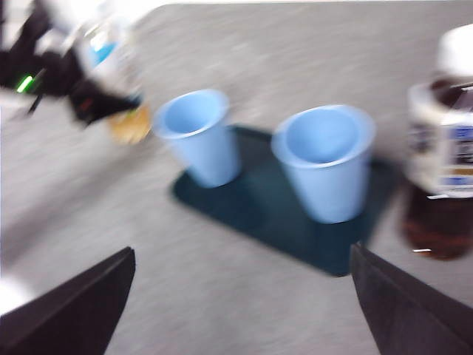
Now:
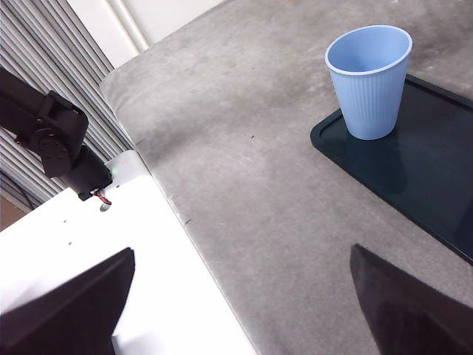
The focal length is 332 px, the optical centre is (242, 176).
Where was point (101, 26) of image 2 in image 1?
out of view
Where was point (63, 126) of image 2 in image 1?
out of view
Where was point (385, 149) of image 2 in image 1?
[231, 191]
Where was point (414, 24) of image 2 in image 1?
[233, 82]
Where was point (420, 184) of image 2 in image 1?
[263, 215]
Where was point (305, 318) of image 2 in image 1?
out of view
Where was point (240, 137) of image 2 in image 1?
[98, 213]
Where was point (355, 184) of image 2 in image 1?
[214, 229]
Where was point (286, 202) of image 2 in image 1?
[155, 265]
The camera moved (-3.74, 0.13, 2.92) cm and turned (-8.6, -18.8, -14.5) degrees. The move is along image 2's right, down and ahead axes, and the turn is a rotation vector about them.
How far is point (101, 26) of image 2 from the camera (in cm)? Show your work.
Same point in image 1: out of view, so can't triangulate
Estimated depth ≈ 112.8 cm
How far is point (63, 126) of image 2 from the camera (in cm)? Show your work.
Same point in image 1: out of view, so can't triangulate
Estimated depth ≈ 43.1 cm
